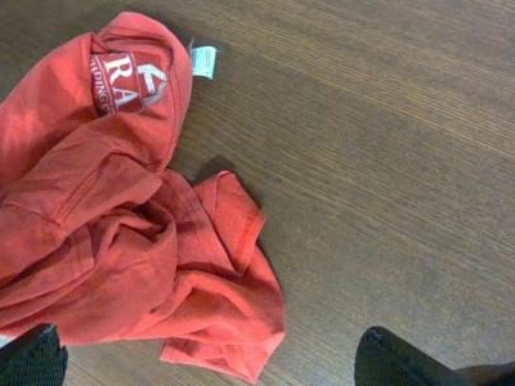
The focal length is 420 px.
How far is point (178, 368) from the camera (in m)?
0.374
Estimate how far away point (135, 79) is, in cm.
38.1
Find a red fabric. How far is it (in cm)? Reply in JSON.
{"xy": [107, 251], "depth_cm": 31.5}
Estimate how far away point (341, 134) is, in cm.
36.3
